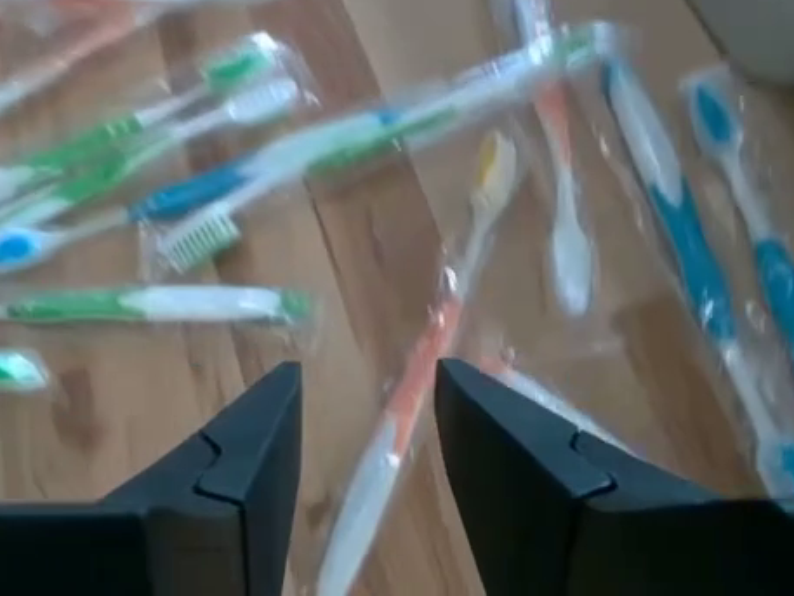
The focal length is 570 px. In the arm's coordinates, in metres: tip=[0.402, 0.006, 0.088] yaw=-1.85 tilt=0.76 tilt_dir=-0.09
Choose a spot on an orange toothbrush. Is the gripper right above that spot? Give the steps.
Orange toothbrush: pixel (403, 412)
Spot straight below the gripper: (402, 437)
Gap right in the picture: about 0.001 m
Gap up in the picture: about 0.009 m
Picture right, in the arm's axes = (cos(yaw), sin(yaw)) = (cos(-1.85), sin(-1.85)) = (-0.276, -0.961)
Picture up, in the arm's axes = (-sin(yaw), cos(yaw)) = (0.961, -0.276)
Move = gap right * picture right + gap up * picture up = 0.001 * (-0.276, -0.961) + 0.009 * (0.961, -0.276) = (0.008, -0.003) m
New position = tip + move = (0.402, 0.006) + (0.008, -0.003) = (0.410, 0.003) m
Distance to move = sqrt(0.008^2 + (-0.003)^2) = 0.009 m
Lined up (within 0.02 m)? 0.009 < 0.02, so yes
